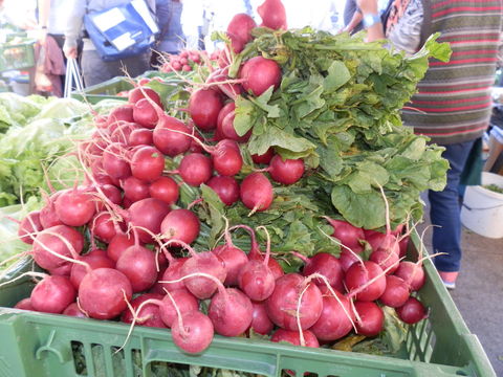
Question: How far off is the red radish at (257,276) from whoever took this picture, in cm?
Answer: Approx. 44.7 centimeters

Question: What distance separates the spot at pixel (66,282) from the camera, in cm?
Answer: Approx. 47.3 centimeters

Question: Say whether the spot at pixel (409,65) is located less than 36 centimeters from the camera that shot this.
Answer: No

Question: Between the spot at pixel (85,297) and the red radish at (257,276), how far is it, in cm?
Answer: Approx. 14.1 centimeters

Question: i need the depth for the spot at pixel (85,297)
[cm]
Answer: Approx. 44.0 centimeters

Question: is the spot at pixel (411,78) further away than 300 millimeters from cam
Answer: Yes

